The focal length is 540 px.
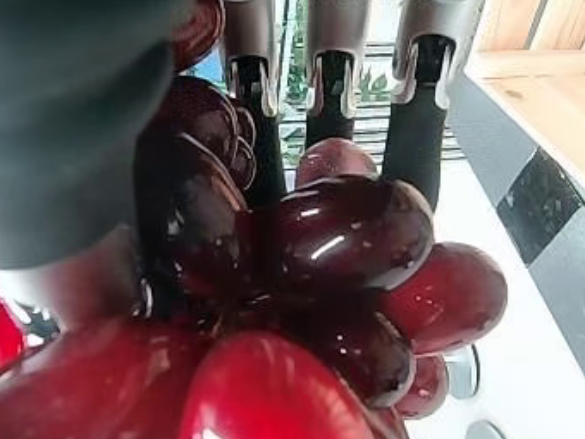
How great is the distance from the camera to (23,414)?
6.9 cm

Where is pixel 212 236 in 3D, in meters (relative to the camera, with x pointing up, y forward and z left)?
(-0.003, 0.092, 0.014)

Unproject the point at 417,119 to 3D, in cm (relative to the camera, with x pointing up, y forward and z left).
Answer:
(2.5, 14.0, -3.1)

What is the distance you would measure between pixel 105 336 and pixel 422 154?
97 millimetres

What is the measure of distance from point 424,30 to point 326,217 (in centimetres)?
5.7

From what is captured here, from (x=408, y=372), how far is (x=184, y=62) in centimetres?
7.5

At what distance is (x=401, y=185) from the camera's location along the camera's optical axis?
4.04 inches

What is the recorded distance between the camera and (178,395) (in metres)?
0.080

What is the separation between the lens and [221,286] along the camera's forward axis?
0.312 ft

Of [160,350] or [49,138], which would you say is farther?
[160,350]

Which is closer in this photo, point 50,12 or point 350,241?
point 50,12

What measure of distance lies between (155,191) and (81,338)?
27 mm

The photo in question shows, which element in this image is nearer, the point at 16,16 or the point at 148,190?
the point at 16,16

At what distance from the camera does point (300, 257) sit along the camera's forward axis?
0.097 m

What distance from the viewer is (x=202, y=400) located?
76 mm

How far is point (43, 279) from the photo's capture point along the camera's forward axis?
0.230 ft

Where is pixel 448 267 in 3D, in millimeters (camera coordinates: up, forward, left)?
(-10, 115, -32)

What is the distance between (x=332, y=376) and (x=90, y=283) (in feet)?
0.122

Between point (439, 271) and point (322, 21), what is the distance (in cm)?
7.4

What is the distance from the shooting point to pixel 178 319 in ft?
0.307

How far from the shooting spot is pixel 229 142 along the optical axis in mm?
113
